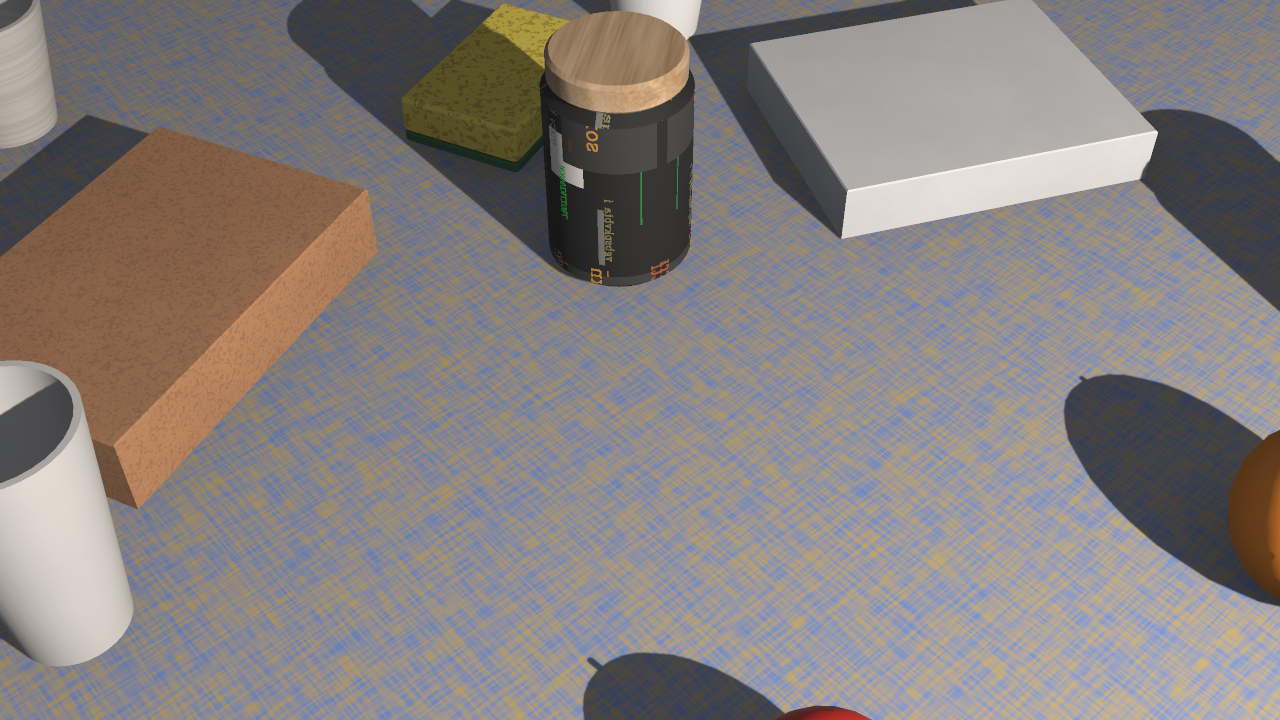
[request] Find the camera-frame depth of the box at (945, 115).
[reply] about 77.7 cm
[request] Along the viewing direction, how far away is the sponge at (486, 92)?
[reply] about 80.0 cm
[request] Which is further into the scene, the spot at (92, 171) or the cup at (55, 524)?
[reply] the spot at (92, 171)
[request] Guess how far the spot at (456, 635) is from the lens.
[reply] about 57.6 cm
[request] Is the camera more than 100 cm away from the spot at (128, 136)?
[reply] no
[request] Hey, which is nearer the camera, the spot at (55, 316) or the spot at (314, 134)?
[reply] the spot at (55, 316)
